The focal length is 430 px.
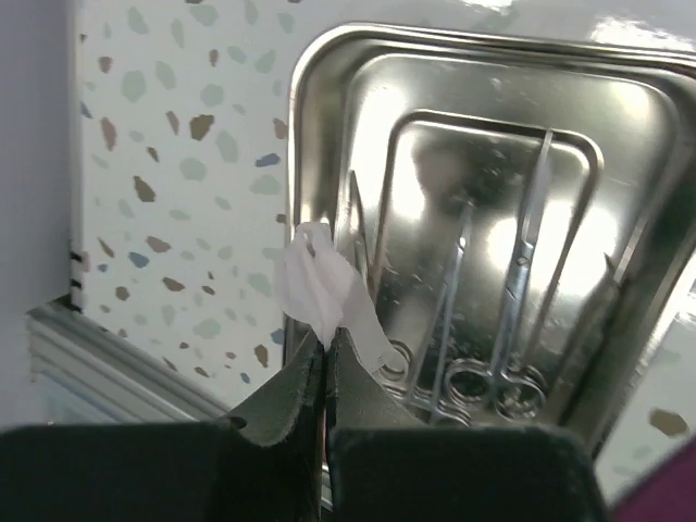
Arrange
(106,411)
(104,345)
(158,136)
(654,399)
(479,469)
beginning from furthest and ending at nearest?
(106,411) → (104,345) → (158,136) → (654,399) → (479,469)

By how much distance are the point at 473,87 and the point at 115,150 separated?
0.227 m

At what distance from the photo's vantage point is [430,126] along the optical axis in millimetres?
198

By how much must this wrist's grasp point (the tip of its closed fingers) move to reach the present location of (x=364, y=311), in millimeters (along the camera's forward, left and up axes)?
(6, -12, 7)

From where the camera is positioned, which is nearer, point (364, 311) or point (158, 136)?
point (364, 311)

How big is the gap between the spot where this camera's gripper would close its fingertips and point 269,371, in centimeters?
17.4

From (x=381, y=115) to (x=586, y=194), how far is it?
0.100 m

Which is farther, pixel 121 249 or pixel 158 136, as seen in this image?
pixel 121 249

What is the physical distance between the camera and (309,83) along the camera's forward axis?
0.168 meters

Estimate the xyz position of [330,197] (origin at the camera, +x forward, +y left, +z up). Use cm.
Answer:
(22.9, 1.3, 3.6)

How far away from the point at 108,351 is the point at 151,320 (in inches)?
3.25

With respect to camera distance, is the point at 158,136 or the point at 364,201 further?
the point at 158,136

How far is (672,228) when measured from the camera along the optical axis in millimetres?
179

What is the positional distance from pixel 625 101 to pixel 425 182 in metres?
0.088

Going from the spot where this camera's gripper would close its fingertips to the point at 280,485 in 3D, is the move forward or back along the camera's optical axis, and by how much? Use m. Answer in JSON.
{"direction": "back", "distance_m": 0.097}

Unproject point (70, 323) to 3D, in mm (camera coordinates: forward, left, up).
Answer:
(381, 259, -54)

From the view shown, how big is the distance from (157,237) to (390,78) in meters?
0.193

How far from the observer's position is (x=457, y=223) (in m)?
0.211

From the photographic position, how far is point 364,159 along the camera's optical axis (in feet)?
0.707

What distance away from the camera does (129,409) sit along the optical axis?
38.6 cm

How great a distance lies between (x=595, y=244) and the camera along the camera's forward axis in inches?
7.58

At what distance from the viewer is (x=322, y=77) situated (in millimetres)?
176

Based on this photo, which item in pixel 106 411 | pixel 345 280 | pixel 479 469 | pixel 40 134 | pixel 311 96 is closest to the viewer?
pixel 479 469

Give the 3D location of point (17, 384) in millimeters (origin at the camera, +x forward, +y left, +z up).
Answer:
(412, 331, -118)

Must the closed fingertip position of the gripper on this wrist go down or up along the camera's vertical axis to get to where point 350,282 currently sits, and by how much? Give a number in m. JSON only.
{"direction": "up", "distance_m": 0.019}

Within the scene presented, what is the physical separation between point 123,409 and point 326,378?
1.218 feet

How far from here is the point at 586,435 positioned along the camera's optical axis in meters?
0.202
